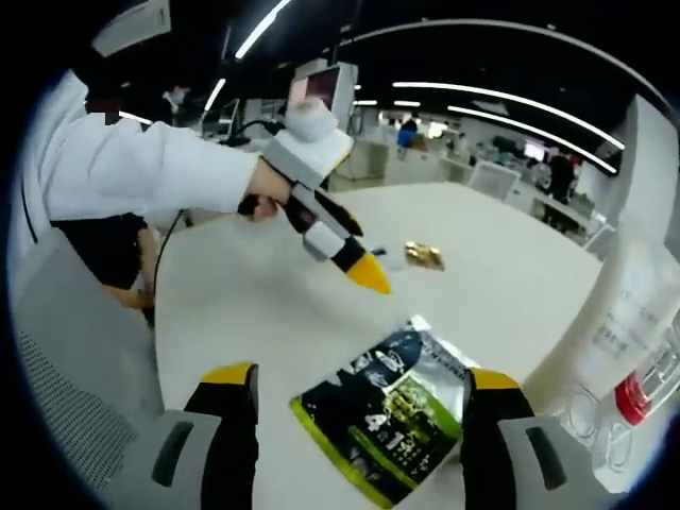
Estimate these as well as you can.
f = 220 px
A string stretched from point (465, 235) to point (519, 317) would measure 0.247 meters.
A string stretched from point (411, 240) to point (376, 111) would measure 4.792 meters.
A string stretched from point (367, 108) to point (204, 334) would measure 5.067 meters.
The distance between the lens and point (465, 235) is 0.455 meters.
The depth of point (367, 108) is 3.936 meters.
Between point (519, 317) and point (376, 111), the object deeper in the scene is point (376, 111).
